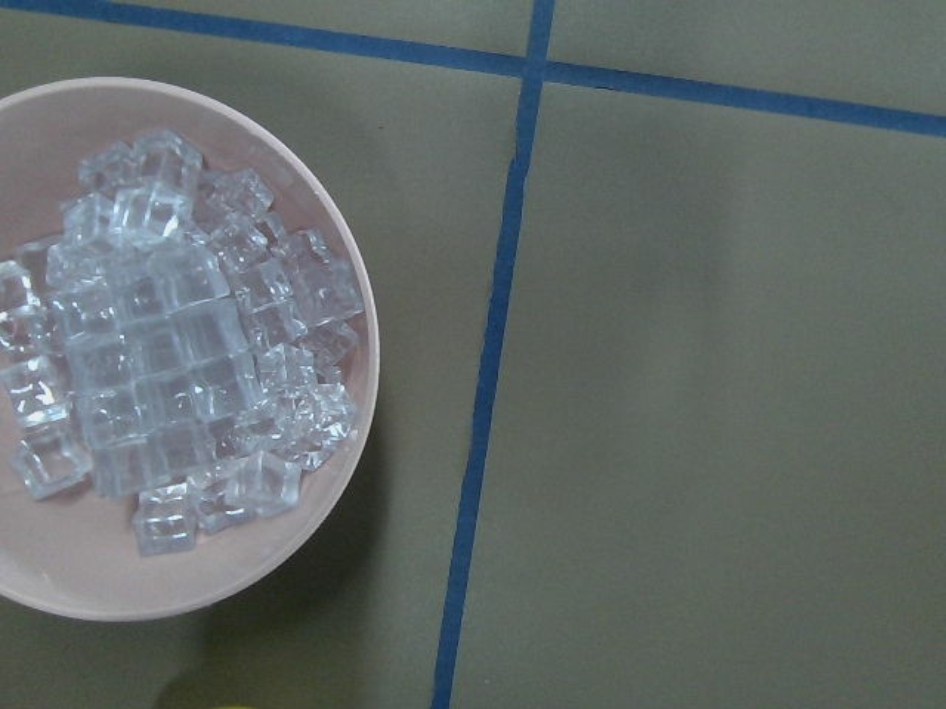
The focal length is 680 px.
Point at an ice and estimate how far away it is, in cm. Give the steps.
Location: (166, 517)
Edges: (159, 488), (170, 551)
Size in the image = √((170 - 159)² + (551 - 488)²) = 64 px
Physical size ≈ 2.8 cm
Distance from the camera = focal length × physical size / size in the image = 680 × 2.8 / 64 = 29.7 cm
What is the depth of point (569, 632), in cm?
35.1
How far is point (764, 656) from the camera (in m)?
0.350
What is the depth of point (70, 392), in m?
0.300
